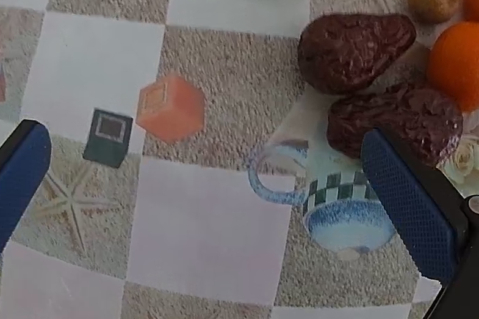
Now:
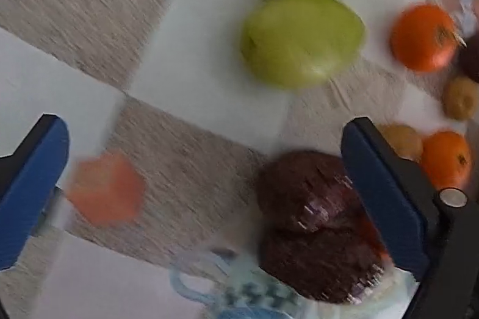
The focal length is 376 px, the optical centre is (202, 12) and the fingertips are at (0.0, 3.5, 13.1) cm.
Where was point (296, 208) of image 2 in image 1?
[329, 60]
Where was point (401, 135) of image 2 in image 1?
out of view
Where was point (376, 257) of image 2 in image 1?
[447, 99]
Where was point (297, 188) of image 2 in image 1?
[321, 41]
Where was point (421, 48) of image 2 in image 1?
out of view
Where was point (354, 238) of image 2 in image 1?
[414, 87]
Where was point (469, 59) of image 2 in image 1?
out of view
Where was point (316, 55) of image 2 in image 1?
out of view
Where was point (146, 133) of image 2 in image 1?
[191, 51]
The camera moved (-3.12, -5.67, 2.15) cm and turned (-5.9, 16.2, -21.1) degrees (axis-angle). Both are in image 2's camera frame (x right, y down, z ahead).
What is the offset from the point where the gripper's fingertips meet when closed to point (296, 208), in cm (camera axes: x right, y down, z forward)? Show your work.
In image 1: (329, 60)
Lens distortion: too large to triangulate
Estimated depth ≈ 11.8 cm
Right of the camera ≈ 3.3 cm
Down from the camera ≈ 7.0 cm
From the fingertips = (right, down, depth) - fingertips = (3.3, 7.0, 11.8) - (0.0, 3.5, 13.1) = (3.3, 3.5, -1.3) cm
Between the fingers? no
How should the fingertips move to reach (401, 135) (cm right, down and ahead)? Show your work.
In image 1: out of view, so can't triangulate
Estimated depth ≈ 14.5 cm
Right of the camera ≈ 8.9 cm
Down from the camera ≈ 5.5 cm
From the fingertips = (right, down, depth) - fingertips = (8.9, 5.5, 14.5) - (0.0, 3.5, 13.1) = (8.9, 2.0, 1.4) cm
Between the fingers? no
